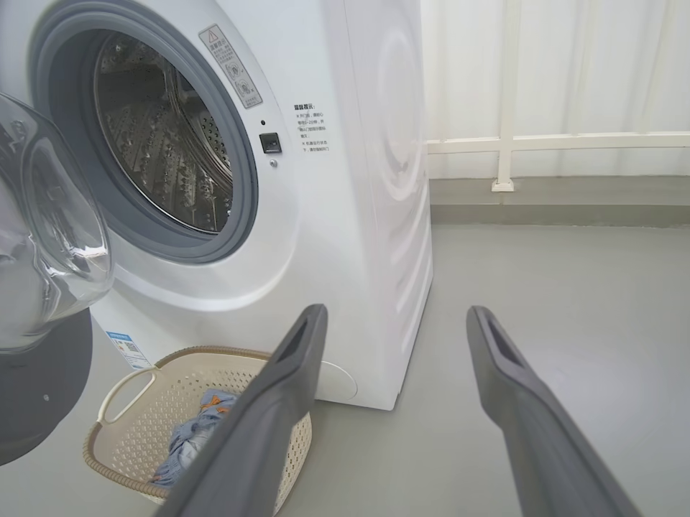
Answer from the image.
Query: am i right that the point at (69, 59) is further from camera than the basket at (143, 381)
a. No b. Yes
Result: a
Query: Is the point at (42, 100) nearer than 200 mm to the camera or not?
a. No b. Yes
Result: a
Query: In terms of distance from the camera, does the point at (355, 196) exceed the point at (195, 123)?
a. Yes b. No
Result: b
